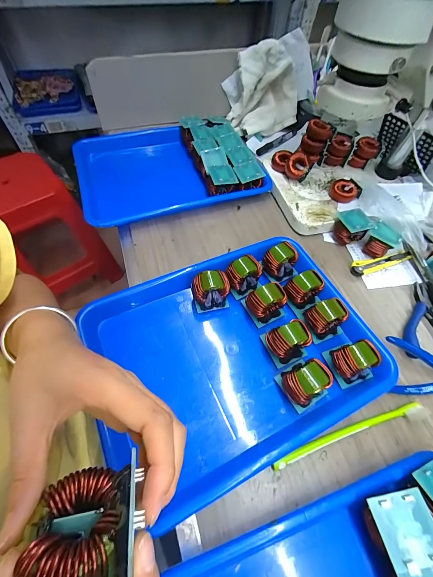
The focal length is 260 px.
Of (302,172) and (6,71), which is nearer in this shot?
(302,172)

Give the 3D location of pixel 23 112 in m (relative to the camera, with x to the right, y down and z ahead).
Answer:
(-0.795, -0.726, 1.079)

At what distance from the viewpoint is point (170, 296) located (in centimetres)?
37.0

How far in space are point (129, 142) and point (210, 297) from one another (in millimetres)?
417

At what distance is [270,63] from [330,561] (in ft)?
2.555

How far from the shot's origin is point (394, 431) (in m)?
0.297

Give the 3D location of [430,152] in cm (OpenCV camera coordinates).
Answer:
(39.5, -25.1, 48.5)

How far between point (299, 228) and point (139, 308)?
29.3cm

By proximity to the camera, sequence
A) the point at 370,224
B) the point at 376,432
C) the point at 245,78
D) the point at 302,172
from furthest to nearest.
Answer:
the point at 245,78 → the point at 302,172 → the point at 370,224 → the point at 376,432

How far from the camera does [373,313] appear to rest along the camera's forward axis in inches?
15.27

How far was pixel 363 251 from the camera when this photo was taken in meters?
0.440

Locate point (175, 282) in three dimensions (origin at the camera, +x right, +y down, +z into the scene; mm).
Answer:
(-57, -9, 367)

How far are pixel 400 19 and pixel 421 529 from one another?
1.598ft

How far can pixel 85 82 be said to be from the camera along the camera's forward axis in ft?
3.855

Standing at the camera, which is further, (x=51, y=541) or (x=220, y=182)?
(x=220, y=182)

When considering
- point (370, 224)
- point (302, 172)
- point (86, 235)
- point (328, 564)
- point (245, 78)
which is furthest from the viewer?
point (86, 235)

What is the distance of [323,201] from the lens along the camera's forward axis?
1.536ft

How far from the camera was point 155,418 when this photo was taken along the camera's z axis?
13.2 centimetres

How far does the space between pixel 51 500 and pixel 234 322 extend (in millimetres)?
264

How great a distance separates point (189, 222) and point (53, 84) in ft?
4.227

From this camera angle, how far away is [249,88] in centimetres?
55.6

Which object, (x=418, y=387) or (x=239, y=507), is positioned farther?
(x=418, y=387)

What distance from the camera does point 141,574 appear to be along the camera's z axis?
10.8cm
